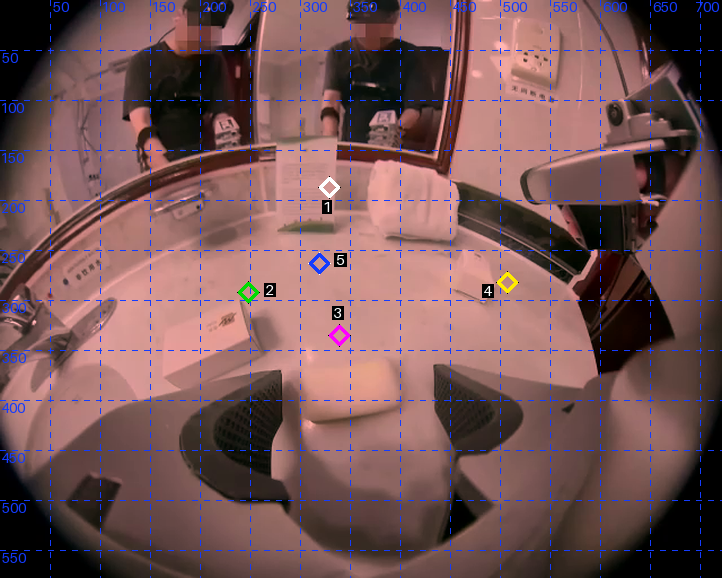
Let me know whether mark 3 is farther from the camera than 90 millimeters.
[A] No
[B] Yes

B

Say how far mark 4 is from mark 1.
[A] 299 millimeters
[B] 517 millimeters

A

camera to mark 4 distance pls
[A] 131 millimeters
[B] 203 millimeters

B

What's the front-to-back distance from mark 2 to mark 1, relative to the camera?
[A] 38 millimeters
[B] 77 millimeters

B

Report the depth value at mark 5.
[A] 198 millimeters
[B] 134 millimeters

A

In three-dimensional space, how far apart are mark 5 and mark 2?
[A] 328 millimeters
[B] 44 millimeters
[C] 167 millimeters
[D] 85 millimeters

D

